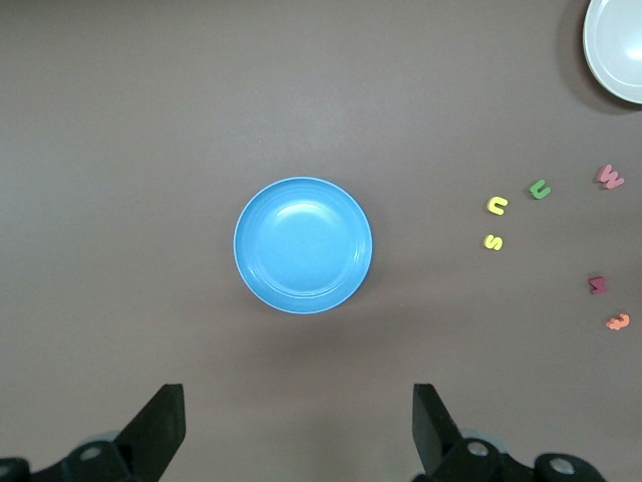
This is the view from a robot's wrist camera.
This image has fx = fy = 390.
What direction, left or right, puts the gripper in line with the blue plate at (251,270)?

Left

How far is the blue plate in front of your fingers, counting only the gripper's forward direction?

16 inches

